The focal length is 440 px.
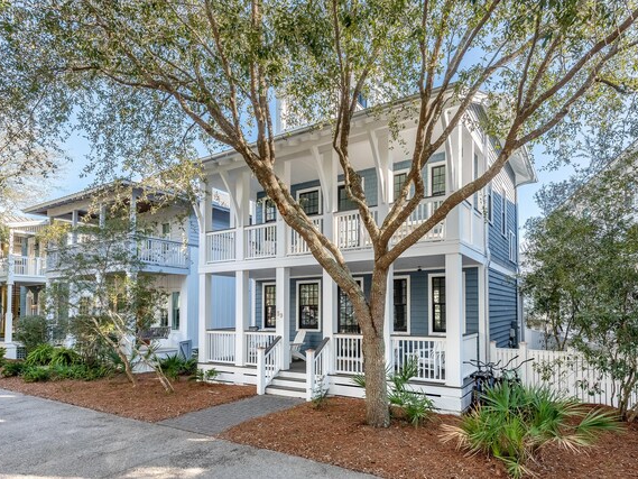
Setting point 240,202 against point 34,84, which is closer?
point 34,84

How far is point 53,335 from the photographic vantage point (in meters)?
14.9

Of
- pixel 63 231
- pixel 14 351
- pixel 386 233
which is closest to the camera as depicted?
pixel 386 233

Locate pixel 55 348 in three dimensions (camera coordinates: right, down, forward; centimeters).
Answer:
(-886, 366, 1487)

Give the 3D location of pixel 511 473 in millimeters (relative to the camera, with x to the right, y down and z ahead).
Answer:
(2276, 2763, 5078)

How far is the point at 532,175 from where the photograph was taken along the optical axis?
1572cm

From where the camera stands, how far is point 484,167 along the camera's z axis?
11386 mm

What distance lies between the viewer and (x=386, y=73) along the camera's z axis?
24.8 feet

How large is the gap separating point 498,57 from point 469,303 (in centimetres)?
590

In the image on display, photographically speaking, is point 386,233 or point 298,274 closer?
point 386,233

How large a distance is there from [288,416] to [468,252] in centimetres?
477

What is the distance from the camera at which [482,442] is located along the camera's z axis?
18.5ft

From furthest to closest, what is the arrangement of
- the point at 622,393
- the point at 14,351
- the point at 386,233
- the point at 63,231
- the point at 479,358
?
1. the point at 14,351
2. the point at 63,231
3. the point at 479,358
4. the point at 622,393
5. the point at 386,233

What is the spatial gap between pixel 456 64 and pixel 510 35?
0.95 metres

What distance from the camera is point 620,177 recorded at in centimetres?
774

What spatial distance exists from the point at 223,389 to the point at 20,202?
1635 cm

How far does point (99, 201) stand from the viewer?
36.4ft

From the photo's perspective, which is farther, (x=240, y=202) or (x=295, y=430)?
(x=240, y=202)

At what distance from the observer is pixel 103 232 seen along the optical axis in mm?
11725

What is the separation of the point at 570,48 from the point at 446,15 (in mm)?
1846

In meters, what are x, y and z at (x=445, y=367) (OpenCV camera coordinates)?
(2.43, 2.45, 8.27)

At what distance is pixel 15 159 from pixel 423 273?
9.90m

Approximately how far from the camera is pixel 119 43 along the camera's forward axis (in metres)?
6.67
